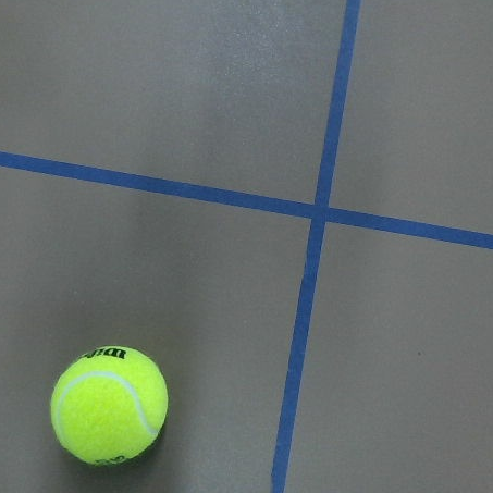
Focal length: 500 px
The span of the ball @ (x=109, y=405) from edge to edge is 6.7 cm.
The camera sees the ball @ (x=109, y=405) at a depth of 28.1 cm.
